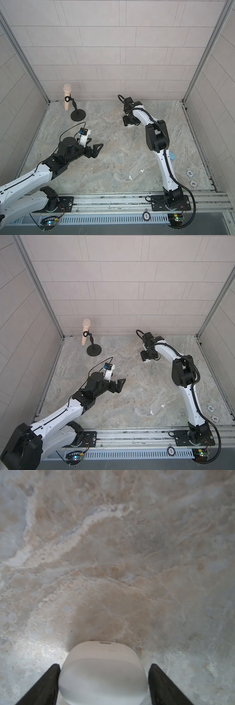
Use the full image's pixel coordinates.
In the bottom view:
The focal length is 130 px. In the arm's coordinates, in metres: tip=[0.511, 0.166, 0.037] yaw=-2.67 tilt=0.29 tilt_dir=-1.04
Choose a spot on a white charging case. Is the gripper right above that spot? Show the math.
White charging case: pixel (102, 673)
Spot straight below the gripper: (100, 672)
Gap right in the picture ≈ 0.001 m
Gap up in the picture ≈ 0.009 m
Picture right, in the arm's axes = (cos(yaw), sin(yaw)) = (cos(-2.67), sin(-2.67)) = (-0.891, -0.454)
Picture up, in the arm's axes = (-sin(yaw), cos(yaw)) = (0.454, -0.891)
Move = gap right · picture right + gap up · picture up = 0.001 · (-0.891, -0.454) + 0.009 · (0.454, -0.891) = (0.003, -0.008) m
Goal = tip + move = (0.511, 0.166) + (0.003, -0.008) = (0.514, 0.158) m
Distance to move = √(0.003² + (-0.008)²) = 0.009 m
Lined up (within 0.02 m)? 0.009 < 0.02, so yes
